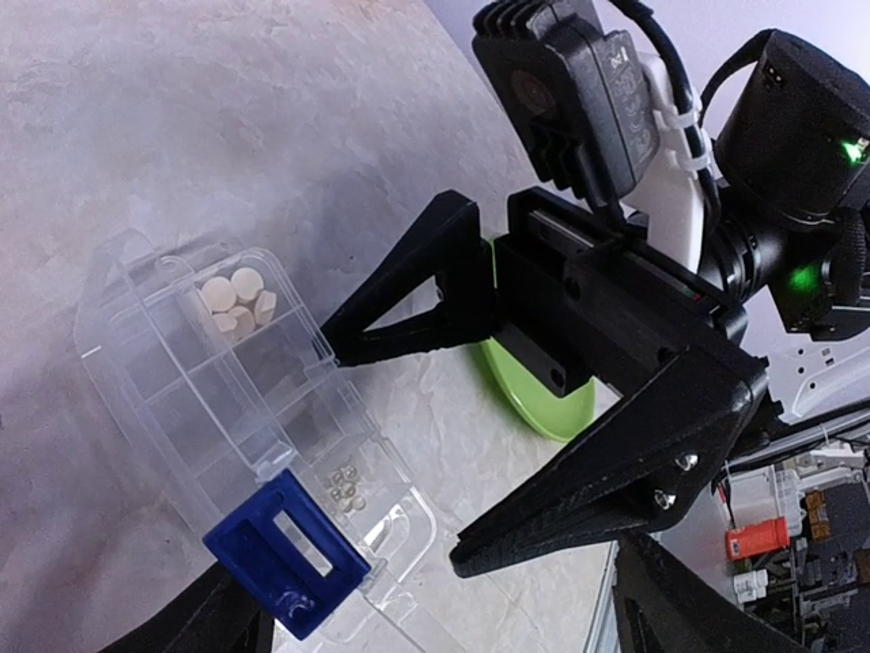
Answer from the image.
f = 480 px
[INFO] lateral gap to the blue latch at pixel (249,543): 3.2cm to the left
